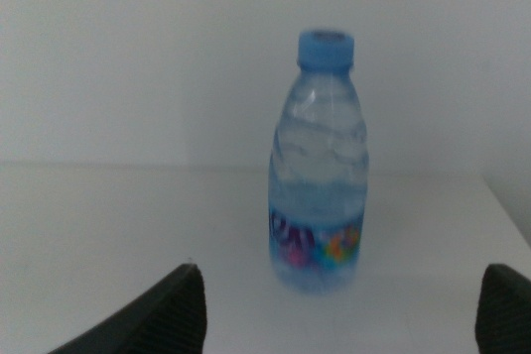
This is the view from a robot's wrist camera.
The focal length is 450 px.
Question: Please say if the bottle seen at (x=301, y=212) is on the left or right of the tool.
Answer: Left.

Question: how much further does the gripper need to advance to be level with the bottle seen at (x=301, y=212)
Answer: ~15.2 centimeters.

